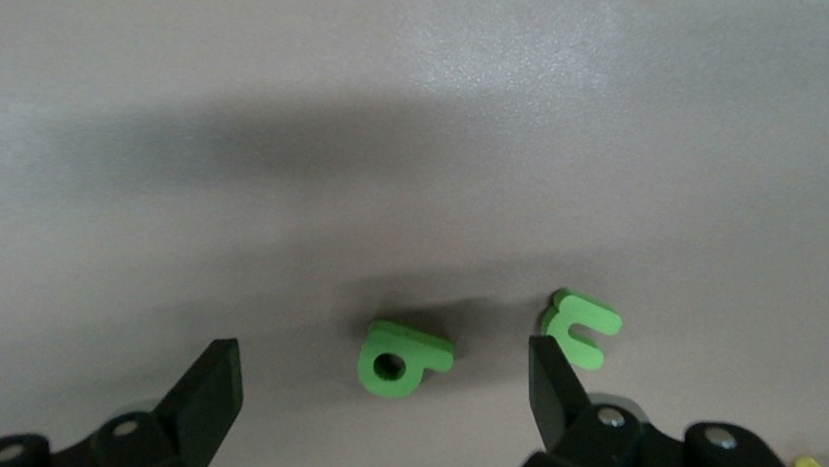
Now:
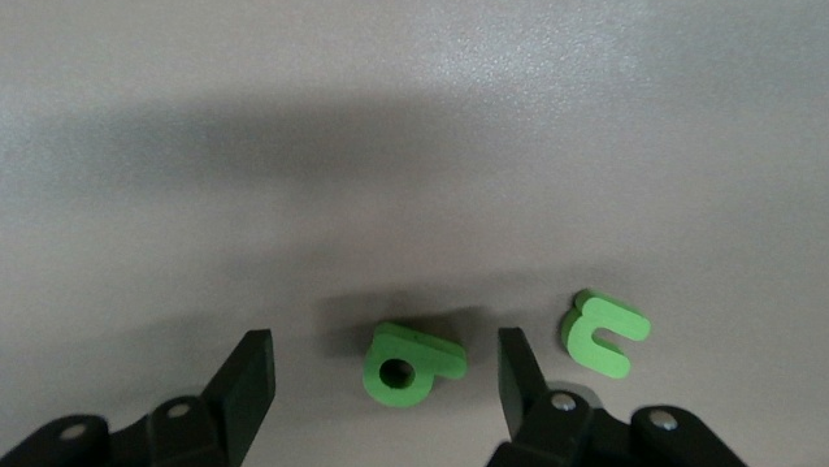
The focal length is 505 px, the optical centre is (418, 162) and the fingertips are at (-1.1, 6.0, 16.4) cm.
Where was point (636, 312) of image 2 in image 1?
[609, 309]
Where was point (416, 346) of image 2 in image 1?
[407, 342]
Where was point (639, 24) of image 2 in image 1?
[610, 45]
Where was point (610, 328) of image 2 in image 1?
[585, 324]
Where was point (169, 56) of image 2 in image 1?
[173, 58]
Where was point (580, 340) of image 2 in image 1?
[557, 334]
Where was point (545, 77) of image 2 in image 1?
[523, 94]
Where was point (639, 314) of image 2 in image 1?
[612, 310]
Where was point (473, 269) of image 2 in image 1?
[460, 269]
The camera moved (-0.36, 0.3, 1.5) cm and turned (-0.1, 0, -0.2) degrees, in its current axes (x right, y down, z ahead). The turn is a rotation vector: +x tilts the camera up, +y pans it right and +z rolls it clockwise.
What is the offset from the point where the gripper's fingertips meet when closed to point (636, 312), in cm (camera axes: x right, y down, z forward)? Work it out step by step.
Match in image 1: (609, 309)
Lens distortion: small
Corrected for the turn = (609, 309) rotated by (0.1, 0, 0.2) degrees = (608, 309)
Shift in x = 608 - 636 = -28 px
Pixels from centre = 608 - 418 = 190 px
Depth = (focal length * move right - pixels from centre * move ahead) / shift = (505 * (-0.36) - 190 * 1.5) / (-28) = (-181.8 - 285) / (-28) = -466.8 / (-28) = 16.7 cm
Right of the camera = (x - centre x) * depth / focal length = (636 - 418) * 16.7 / 505 = 7.2 cm
Down from the camera = (y - centre y) * depth / focal length = (312 - 162) * 16.7 / 505 = 5.0 cm
From the fingertips = (right, down, depth) - fingertips = (7.2, 5.0, 16.7) - (-1.1, 6.0, 16.4) = (8.3, -1.0, 0.3) cm
Between the fingers? no
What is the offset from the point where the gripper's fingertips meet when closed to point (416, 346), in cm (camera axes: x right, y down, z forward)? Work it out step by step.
Match in image 1: (407, 342)
Lens distortion: small, but the shift is too small to rely on once the turn is undone
Depth by eye ≈ 16.3 cm
Right of the camera = (x - centre x) * depth / focal length = (416 - 418) * 16.3 / 505 = -0.1 cm
Down from the camera = (y - centre y) * depth / focal length = (346 - 162) * 16.3 / 505 = 5.9 cm
From the fingertips = (right, down, depth) - fingertips = (-0.1, 5.9, 16.3) - (-1.1, 6.0, 16.4) = (1.0, -0.1, -0.1) cm
Between the fingers? yes
